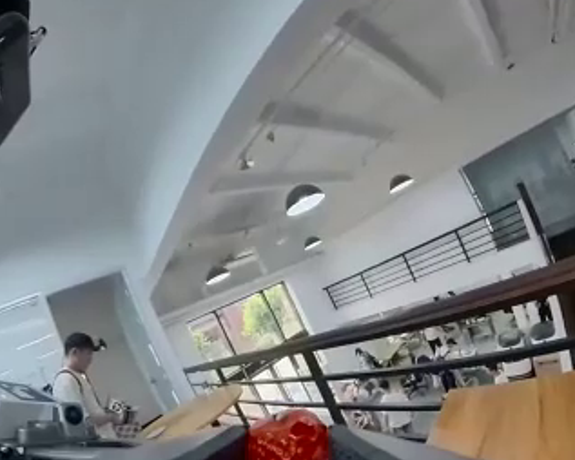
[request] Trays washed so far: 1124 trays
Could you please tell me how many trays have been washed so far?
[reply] So far, 1124 trays have been washed.
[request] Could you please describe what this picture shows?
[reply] It shows a tilted view of a bright, white-walled indoor space with dark metal railings, hanging lamps, large windows, a lower floor with seating, and a person in a dark cap on the left.
[request] Give the depth of pixel (269, 433) relative to the camera. [mm]
[reply] 92
[request] Is the camera closer to the spot seen at (287, 453) than to pixel (189, 426)? (yes/no)
[reply] Yes
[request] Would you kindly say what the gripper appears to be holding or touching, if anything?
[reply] It appears to be holding a shiny red object.
[request] Identify the one closer to the camera: pixel (298, 426) or pixel (392, 457).
[reply] pixel (392, 457)
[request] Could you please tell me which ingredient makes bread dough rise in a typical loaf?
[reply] Yeast
[request] depth from camera for pixel (338, 437)
[mm]
[reply] 85
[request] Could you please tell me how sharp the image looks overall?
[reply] Somewhat soft and blurry
